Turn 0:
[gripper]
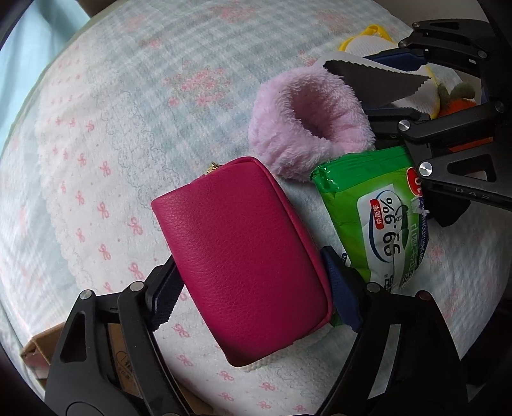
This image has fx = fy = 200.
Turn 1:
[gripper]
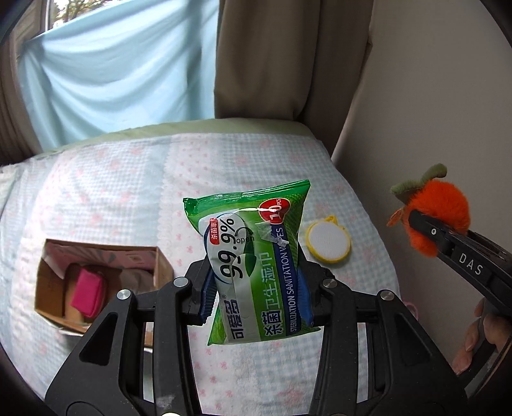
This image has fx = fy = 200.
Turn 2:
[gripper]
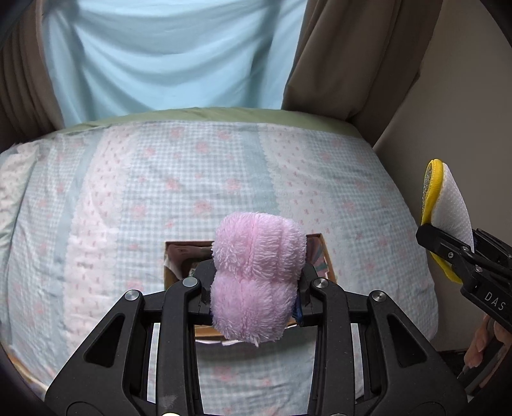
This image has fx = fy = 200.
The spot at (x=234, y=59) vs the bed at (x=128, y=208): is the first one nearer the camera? No.
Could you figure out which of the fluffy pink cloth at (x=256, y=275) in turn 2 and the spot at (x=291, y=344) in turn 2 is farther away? The spot at (x=291, y=344) in turn 2 is further.
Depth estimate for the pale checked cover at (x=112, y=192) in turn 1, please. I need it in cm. 45.1 centimetres from the camera.
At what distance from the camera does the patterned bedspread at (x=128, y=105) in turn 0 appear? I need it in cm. 13.9 centimetres from the camera.
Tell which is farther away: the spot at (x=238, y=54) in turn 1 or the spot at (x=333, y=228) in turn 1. the spot at (x=238, y=54) in turn 1
